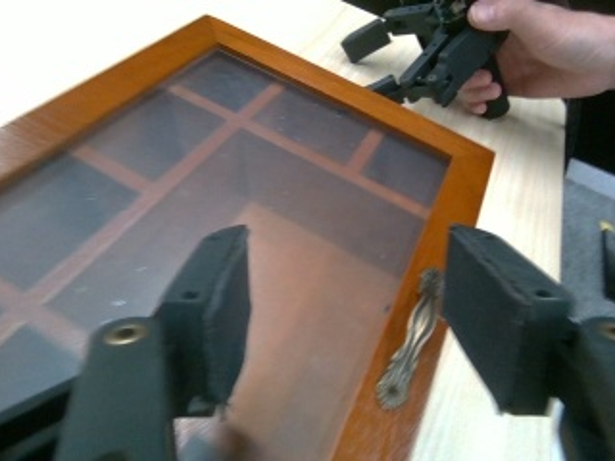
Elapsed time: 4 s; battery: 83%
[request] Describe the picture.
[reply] A wood-framed glass panel with an ornate metal handle lies on a pale wooden surface between dark gripper fingers, while a hand holds a black device in the background.
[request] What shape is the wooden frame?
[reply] Rectangular
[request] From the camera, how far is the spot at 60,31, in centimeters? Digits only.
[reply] 31.8
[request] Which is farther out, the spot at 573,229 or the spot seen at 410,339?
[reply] spot at 573,229
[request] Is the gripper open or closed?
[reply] The gripper is open.
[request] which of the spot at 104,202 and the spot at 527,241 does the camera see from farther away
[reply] spot at 527,241
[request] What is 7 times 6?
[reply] 7 times 6 is 42.
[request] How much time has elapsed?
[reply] 4 seconds
